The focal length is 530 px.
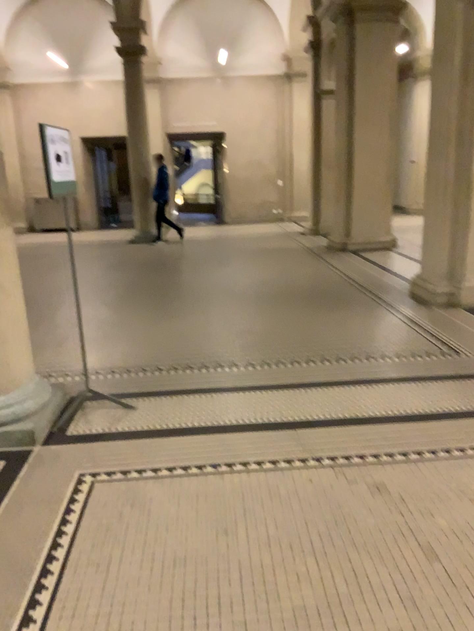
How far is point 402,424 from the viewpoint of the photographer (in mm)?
3297

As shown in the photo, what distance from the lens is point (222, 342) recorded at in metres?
4.94

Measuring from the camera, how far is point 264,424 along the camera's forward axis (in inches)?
132

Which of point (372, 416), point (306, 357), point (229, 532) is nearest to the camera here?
point (229, 532)

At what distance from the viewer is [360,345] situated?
15.6 ft

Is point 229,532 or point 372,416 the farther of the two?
point 372,416

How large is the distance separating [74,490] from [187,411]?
104cm

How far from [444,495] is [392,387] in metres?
1.35

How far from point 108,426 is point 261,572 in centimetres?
158

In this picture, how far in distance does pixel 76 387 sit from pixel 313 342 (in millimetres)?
2133

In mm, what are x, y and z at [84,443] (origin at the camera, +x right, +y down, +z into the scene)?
(-905, 805, 3143)

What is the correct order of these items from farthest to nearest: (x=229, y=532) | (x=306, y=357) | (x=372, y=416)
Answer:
(x=306, y=357) > (x=372, y=416) > (x=229, y=532)

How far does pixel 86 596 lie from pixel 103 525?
0.42m

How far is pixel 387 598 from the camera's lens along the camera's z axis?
1.94 metres

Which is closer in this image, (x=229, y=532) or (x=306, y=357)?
(x=229, y=532)

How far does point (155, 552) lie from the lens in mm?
2223

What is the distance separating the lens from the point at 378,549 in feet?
7.19

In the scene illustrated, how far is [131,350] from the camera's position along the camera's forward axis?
15.7ft

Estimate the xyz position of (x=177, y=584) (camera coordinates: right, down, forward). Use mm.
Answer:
(-225, 1068, 2043)

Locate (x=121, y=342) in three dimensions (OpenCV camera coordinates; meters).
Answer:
(-1.08, 0.32, 4.96)

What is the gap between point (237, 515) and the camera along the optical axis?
2.45m

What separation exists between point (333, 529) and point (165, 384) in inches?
79.4
